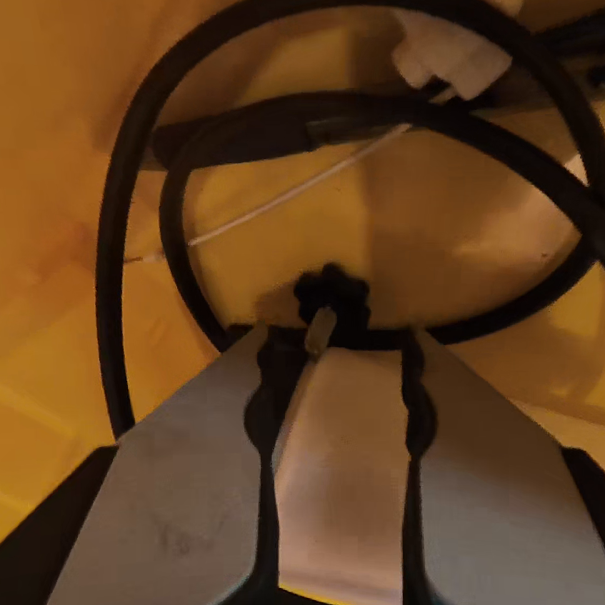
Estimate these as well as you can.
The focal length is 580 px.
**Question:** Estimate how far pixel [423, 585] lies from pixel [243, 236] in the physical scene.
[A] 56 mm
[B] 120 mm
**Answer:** [B] 120 mm

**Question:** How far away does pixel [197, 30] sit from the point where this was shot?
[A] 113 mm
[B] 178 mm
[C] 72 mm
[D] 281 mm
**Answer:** [A] 113 mm

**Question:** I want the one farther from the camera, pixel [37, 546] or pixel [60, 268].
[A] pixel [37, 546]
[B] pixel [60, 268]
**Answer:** [B] pixel [60, 268]

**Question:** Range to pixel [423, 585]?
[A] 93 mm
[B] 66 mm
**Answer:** [B] 66 mm

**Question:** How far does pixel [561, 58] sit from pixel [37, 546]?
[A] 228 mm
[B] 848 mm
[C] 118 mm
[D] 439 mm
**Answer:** [C] 118 mm

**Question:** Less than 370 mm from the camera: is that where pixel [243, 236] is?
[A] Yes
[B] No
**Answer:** [A] Yes

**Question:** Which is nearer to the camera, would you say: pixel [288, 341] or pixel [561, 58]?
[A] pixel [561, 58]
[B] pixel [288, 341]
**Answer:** [A] pixel [561, 58]

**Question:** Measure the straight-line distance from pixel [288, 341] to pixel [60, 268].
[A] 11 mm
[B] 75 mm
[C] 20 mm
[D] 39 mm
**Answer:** [B] 75 mm

